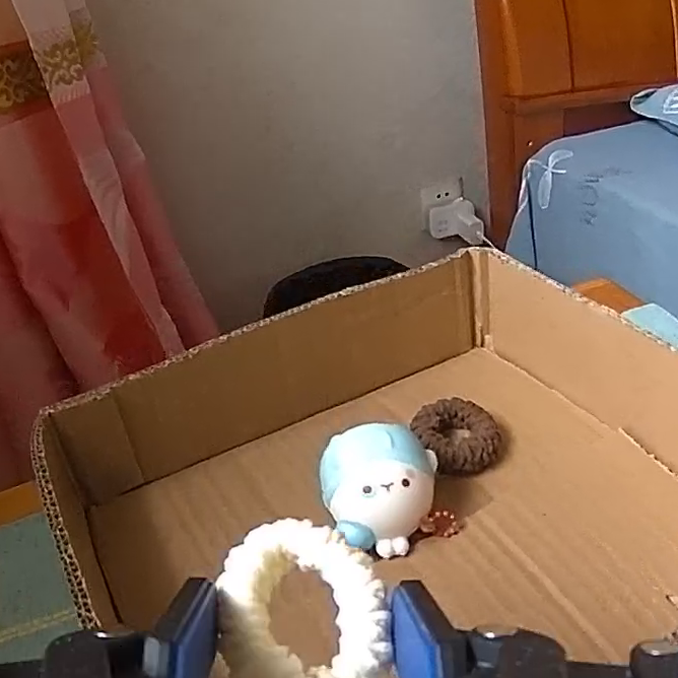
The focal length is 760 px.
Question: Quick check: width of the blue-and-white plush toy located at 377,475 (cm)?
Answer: 4 centimetres.

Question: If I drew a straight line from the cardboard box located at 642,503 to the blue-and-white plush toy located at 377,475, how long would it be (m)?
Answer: 0.12 metres.

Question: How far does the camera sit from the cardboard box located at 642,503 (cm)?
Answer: 30 centimetres.

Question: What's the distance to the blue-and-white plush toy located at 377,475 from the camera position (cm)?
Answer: 29 centimetres.

